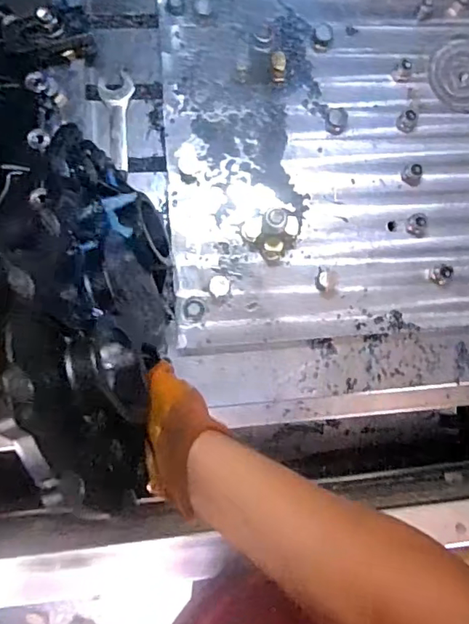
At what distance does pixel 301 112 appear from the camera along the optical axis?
70.2 cm

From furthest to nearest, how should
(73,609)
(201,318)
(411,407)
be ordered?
(73,609), (411,407), (201,318)

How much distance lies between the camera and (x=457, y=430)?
108.1 cm

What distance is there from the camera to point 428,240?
0.706 m

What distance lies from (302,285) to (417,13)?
41.3 centimetres

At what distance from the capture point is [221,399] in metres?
0.737

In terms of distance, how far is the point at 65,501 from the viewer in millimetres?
358

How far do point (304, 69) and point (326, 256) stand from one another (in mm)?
254

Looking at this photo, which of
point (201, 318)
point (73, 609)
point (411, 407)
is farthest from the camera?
point (73, 609)

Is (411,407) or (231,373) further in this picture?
(411,407)

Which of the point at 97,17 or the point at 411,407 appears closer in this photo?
the point at 97,17

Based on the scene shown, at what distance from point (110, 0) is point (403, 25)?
39.6 centimetres

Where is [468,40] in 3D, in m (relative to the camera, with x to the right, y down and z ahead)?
(0.332, -0.387, 0.709)

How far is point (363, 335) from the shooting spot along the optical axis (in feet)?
2.321

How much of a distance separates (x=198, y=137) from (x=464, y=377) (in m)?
0.488

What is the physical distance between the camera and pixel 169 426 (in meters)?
0.458

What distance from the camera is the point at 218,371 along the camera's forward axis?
0.720 meters

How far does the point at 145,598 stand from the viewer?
4.649ft

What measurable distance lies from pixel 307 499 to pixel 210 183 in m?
0.427

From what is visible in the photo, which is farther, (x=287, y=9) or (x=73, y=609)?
(x=73, y=609)

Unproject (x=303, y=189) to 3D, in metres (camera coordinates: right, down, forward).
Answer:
(0.094, -0.164, 0.704)

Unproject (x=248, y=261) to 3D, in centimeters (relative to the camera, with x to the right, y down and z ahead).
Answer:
(2.0, -6.8, 70.2)

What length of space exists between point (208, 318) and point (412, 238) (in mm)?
295
